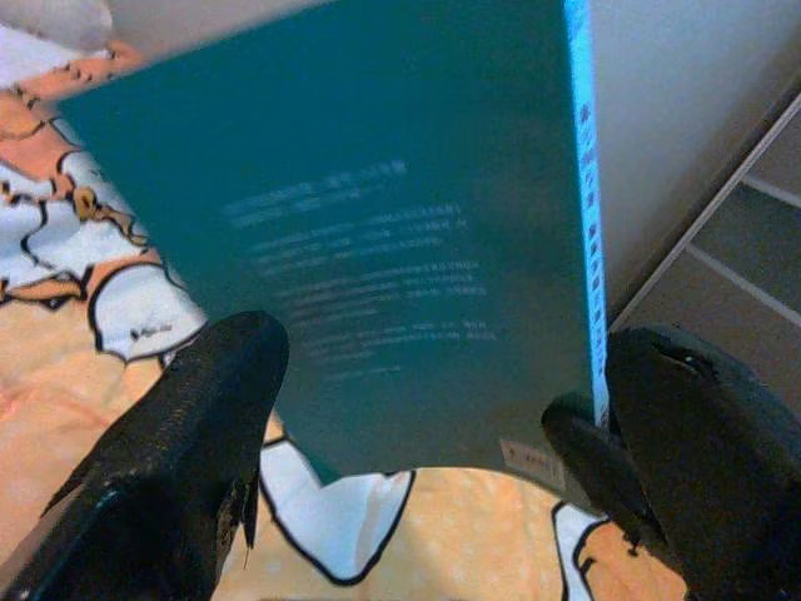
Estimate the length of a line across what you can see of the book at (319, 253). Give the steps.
Physical size ≈ 12.8 cm
Edge pixels: (164, 256), (601, 249)
Size in the image = √((601 - 164)² + (256 - 249)²) = 437 px
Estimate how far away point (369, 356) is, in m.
0.186
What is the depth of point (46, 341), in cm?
38.7
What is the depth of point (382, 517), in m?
0.383
